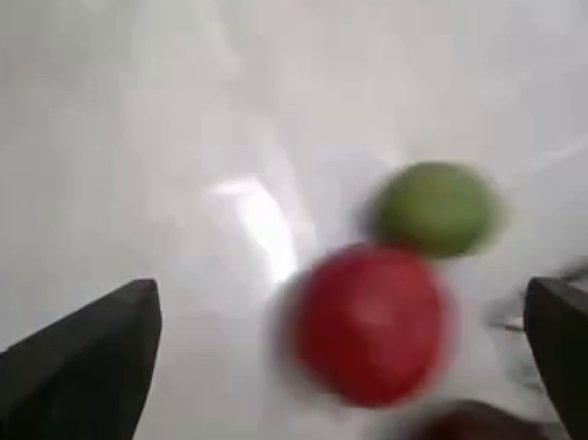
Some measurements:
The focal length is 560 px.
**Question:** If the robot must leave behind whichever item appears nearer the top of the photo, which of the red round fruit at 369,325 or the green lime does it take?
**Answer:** the red round fruit

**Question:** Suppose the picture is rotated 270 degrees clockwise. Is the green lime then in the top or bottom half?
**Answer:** top

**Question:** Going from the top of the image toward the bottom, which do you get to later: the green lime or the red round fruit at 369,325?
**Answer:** the red round fruit

